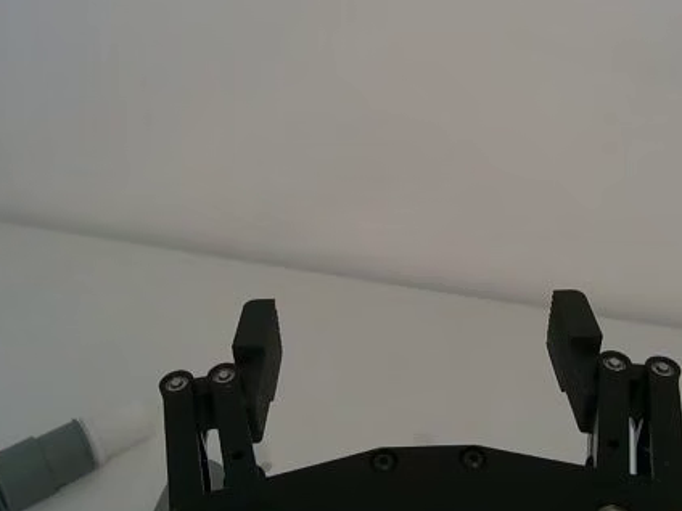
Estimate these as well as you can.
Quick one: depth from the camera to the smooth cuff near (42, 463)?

About 27.0 centimetres.

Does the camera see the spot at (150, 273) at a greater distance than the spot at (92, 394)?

Yes.

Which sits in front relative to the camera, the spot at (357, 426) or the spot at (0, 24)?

The spot at (357, 426).

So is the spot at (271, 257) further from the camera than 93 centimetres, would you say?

No.

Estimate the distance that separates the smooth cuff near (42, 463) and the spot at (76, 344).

About 9.2 centimetres.

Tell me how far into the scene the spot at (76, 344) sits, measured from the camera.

About 35.2 centimetres.

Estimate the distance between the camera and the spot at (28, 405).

About 31.6 centimetres.

